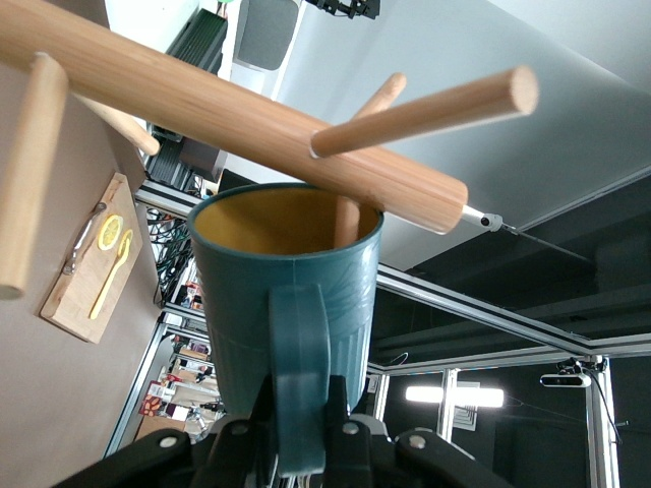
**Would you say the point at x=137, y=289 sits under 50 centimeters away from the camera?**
No.

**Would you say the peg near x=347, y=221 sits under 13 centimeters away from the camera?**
No.

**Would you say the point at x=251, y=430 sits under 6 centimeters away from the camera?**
No.

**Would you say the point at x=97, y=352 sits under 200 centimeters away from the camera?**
Yes.

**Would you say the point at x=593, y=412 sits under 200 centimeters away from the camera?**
Yes.

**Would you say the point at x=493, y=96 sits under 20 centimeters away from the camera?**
Yes.

